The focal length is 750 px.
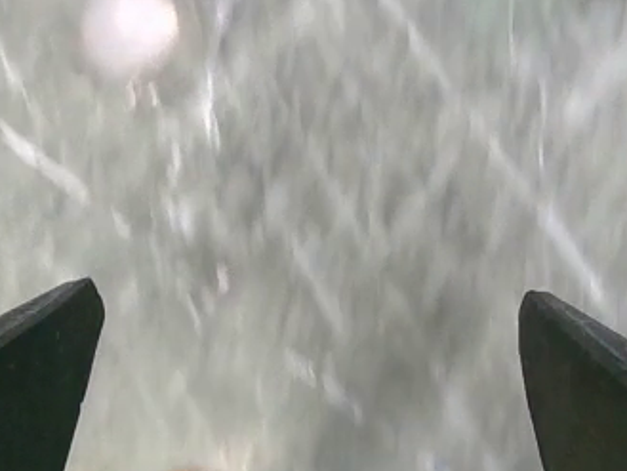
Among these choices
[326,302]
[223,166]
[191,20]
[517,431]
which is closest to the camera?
[517,431]

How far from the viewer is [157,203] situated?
13.88 inches

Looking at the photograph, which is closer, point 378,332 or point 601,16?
point 378,332

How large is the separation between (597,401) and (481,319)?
0.226m

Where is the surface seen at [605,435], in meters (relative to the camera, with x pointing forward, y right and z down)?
(0.100, 0.039, 0.027)

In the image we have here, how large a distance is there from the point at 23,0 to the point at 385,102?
198 mm

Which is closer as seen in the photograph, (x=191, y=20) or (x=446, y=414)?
(x=446, y=414)

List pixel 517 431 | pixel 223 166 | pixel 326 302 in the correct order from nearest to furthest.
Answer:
pixel 517 431
pixel 326 302
pixel 223 166

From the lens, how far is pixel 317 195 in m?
0.348

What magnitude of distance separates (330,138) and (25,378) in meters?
0.253

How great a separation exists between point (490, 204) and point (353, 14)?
4.74 inches

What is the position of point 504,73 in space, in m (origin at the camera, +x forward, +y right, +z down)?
(0.359, 0.093, -0.079)

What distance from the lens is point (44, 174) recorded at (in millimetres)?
361

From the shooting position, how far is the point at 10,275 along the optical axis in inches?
13.67

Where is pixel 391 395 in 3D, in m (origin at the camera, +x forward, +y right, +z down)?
(0.319, 0.034, 0.068)

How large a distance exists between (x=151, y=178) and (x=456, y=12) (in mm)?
172

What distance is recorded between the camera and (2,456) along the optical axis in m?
0.111

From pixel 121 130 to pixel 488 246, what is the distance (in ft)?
0.603

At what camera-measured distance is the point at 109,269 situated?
1.130 feet

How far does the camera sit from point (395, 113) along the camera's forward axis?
1.172ft

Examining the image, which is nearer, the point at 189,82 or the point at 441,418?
the point at 441,418

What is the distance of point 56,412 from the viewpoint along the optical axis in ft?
0.428

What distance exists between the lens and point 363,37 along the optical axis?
0.371 meters
